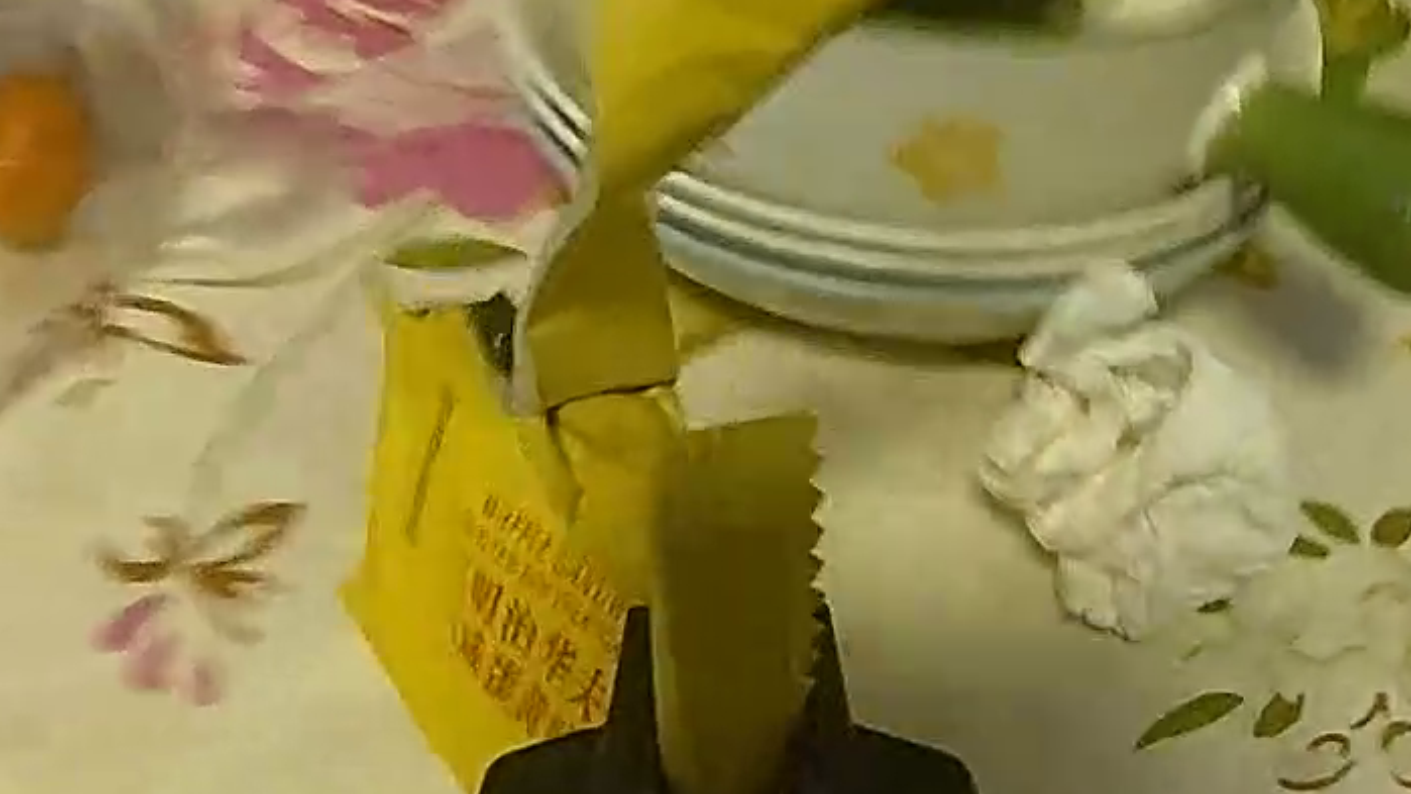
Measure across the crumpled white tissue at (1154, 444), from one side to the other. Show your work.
Physical size ≈ 4.3 cm
Edges: (1044, 555), (1232, 366)
Apparent size = sqrt((1232 - 1044)^2 + (555 - 366)^2) = 267 px
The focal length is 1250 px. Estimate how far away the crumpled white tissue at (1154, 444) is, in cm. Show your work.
Distance = focal length * physical size / apparent size = 1250 * 4.3 / 267 = 20.1 cm
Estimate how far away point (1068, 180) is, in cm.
19.3
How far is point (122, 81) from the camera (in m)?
0.27
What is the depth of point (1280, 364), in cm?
23.6
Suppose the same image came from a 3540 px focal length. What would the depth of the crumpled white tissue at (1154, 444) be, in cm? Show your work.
Distance = focal length * physical size / apparent size = 3540 * 4.3 / 267 = 57.0 cm
